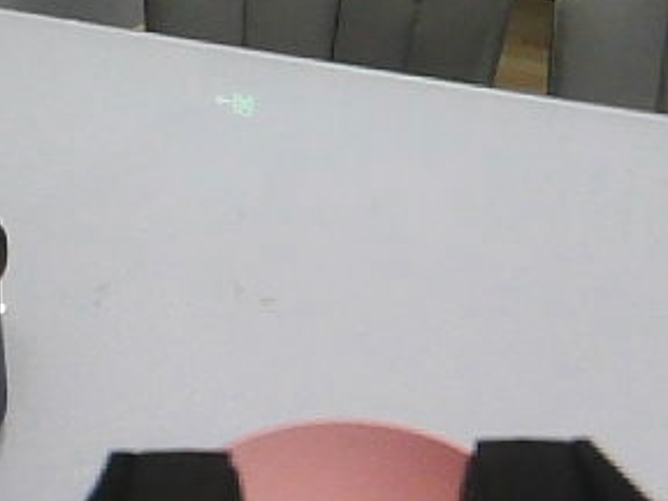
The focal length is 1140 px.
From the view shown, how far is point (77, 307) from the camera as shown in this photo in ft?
1.971

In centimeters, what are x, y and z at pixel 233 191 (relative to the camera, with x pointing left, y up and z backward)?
(6.6, 3.9, -74.1)

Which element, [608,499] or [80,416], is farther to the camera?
[80,416]

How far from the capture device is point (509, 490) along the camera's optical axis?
0.105 metres

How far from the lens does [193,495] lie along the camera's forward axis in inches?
3.97

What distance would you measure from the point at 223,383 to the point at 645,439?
0.647ft

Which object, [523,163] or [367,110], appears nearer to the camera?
[523,163]

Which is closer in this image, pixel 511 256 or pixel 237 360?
pixel 237 360

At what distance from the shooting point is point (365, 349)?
580mm

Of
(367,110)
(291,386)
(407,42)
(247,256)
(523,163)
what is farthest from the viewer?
(407,42)

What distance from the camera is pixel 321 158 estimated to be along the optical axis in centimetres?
79.2

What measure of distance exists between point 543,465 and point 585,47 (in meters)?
1.177

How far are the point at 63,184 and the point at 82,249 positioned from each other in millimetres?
96

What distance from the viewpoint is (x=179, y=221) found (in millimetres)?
700

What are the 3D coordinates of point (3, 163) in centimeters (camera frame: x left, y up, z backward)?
(22.1, 5.8, -76.3)

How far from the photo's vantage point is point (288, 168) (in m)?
0.778

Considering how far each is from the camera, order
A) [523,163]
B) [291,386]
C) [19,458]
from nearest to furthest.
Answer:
[19,458]
[291,386]
[523,163]

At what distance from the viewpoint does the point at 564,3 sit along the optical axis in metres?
1.224

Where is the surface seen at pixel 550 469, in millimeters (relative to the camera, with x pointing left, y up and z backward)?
(-20, -21, -108)

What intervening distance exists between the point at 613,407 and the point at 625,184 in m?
0.267

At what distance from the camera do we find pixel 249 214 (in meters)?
0.711

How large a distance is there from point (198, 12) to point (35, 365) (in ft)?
3.162

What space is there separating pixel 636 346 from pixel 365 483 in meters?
0.221
